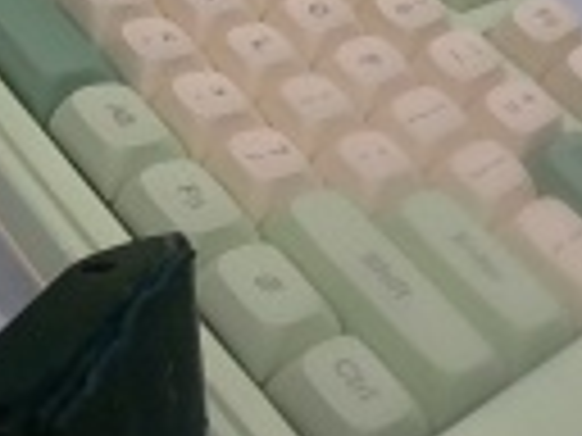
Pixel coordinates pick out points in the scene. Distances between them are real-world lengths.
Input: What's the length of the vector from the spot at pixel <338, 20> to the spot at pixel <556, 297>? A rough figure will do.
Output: 8 centimetres
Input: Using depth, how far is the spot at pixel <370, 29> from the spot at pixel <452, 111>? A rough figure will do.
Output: 3 centimetres
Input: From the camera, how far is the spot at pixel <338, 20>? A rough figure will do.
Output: 22 centimetres
